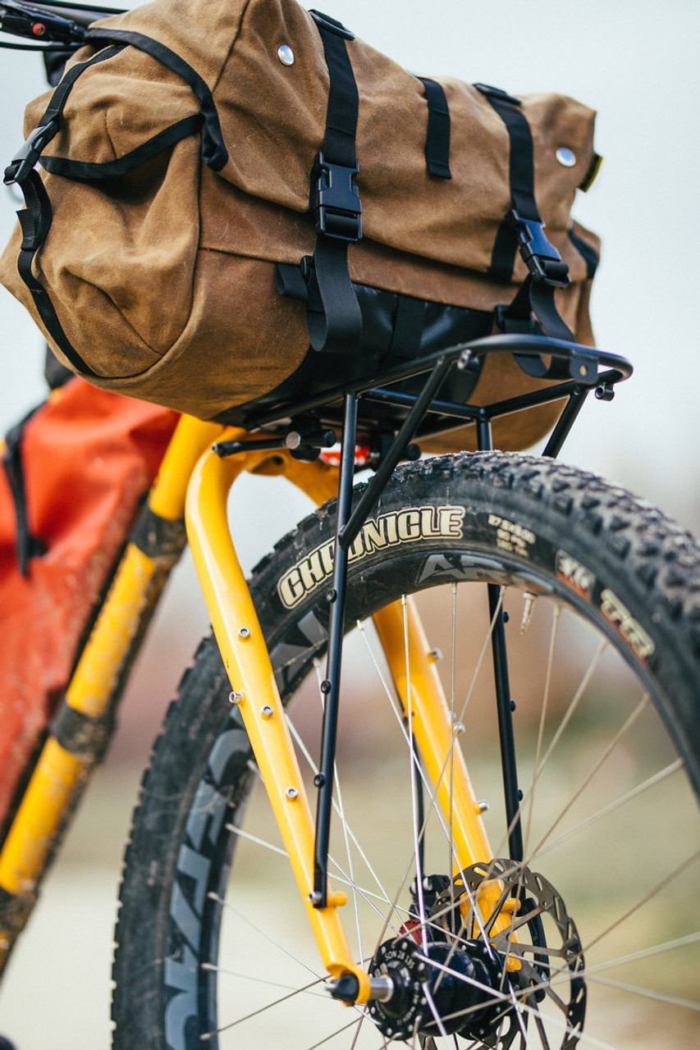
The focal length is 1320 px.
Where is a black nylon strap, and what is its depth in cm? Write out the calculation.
Pixel: (334, 203)
Opposite edges: (334, 352), (337, 25)
Span in pixels = √((337 − 334)² + (352 − 25)²) = 327 px
Physical span ≈ 23.6 cm
Depth = focal length × physical span / span in pixels = 1320 × 23.6 / 327 = 95.3 cm
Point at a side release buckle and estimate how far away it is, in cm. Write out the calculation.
Pixel: (336, 199)
Opposite edges: (322, 152), (346, 239)
Span in pixels = √((346 − 322)² + (239 − 152)²) = 90 px
Physical span ≈ 6.5 cm
Depth = focal length × physical span / span in pixels = 1320 × 6.5 / 90 = 95.3 cm
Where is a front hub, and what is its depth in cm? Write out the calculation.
Pixel: (436, 988)
Opposite edges: (370, 1003), (502, 983)
Span in pixels = √((502 − 370)² + (1003 − 983)²) = 134 px
Physical span ≈ 9.0 cm
Depth = focal length × physical span / span in pixels = 1320 × 9.0 / 134 = 88.7 cm
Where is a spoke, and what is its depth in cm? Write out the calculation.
Pixel: (414, 783)
Opposite edges: (401, 595), (423, 951)
Span in pixels = √((423 − 401)² + (951 − 595)²) = 357 px
Physical span ≈ 26.7 cm
Depth = focal length × physical span / span in pixels = 1320 × 26.7 / 357 = 98.7 cm
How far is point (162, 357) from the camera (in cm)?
93.3
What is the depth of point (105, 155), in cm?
92.7
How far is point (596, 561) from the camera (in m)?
0.781
